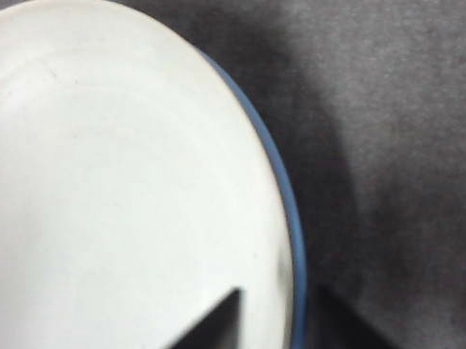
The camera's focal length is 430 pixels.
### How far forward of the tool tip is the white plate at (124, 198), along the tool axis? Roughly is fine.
55 millimeters

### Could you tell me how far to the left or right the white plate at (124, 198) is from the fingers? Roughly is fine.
left 61 millimeters

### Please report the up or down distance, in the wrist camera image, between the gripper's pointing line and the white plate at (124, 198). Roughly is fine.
up 10 millimeters

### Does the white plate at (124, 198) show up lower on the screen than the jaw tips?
no

